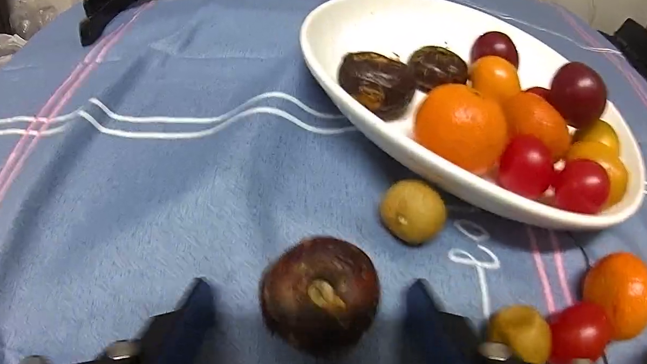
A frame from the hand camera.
[request] Does a 0.7 inches opening suffice to grasp the brown chestnut at (x=320, y=290) across its width? (Y/N)
[reply] N
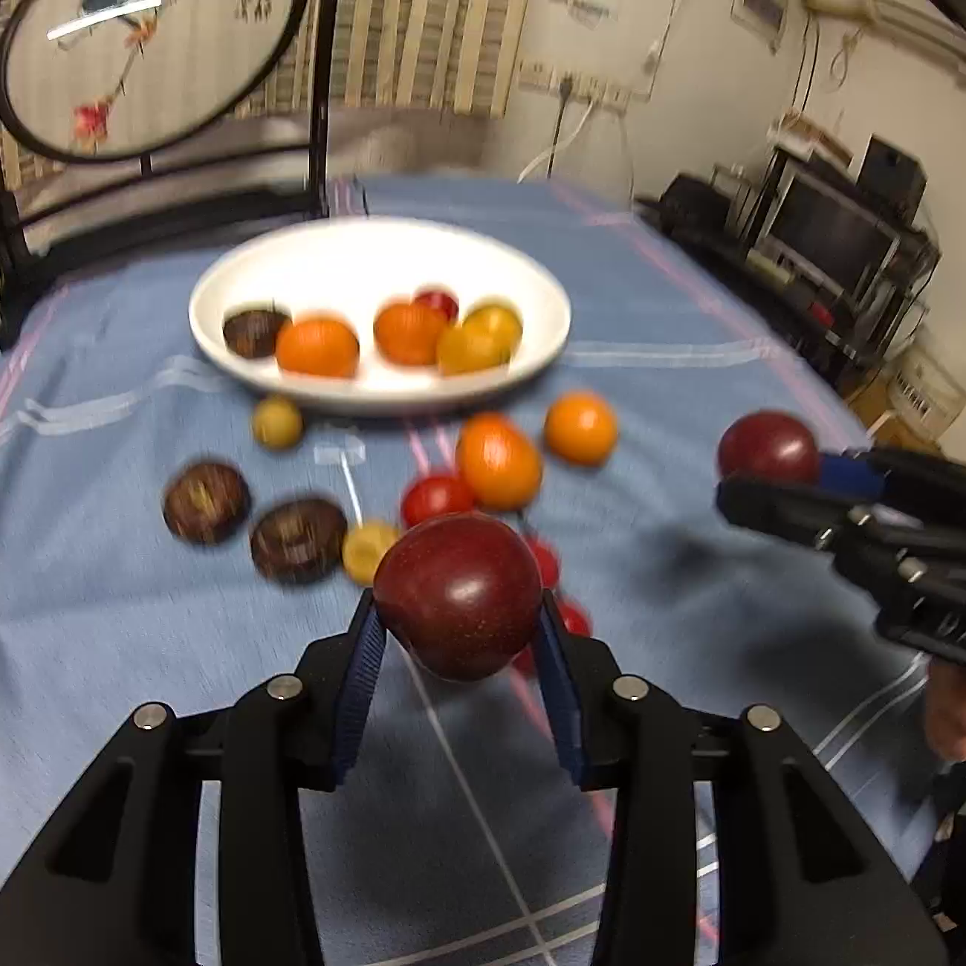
[request] Does a 0.9 inches opening suffice to grasp the round orange fruit at (x=579, y=424) across its width? (Y/N)
[reply] N
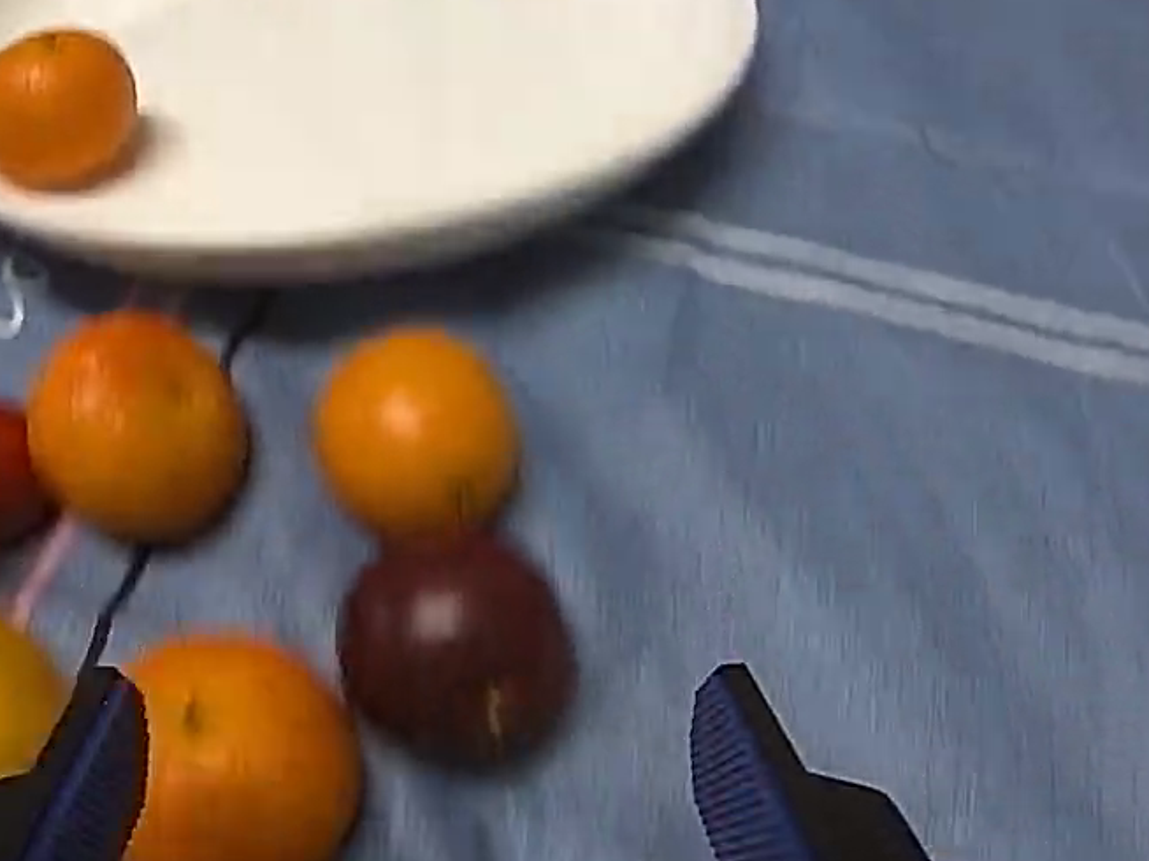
[request] Does a 3 inches opening suffice to grasp the dark brown fruit at (x=450, y=629) across its width? (Y/N)
[reply] Y
